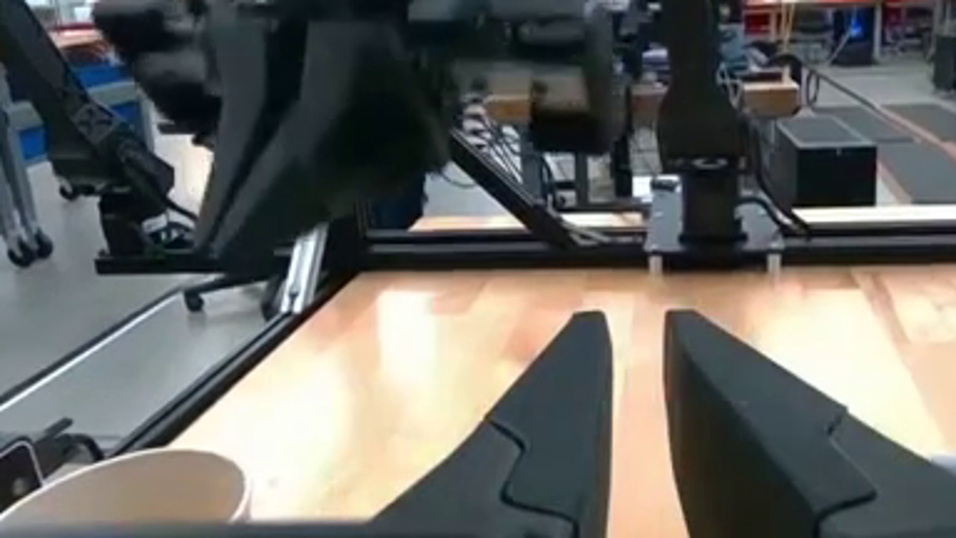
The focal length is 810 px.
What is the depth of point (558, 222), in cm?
78.6
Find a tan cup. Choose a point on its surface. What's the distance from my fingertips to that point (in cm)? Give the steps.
Where the fingertips would meet: pixel (647, 345), depth ≈ 10.9 cm
Tan cup: pixel (155, 486), depth ≈ 28.6 cm
Forward = object depth - fingertip depth = 28.6 - 10.9 = 17.7 cm
Right of the fingertips ≈ -15.8 cm
Down from the fingertips ≈ 8.1 cm
Straight-line distance = √(forward² + right² + down²) = √(17.7² + (-15.8)² + 8.1²) = 25.1 cm
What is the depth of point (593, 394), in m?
0.078
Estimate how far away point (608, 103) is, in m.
0.252
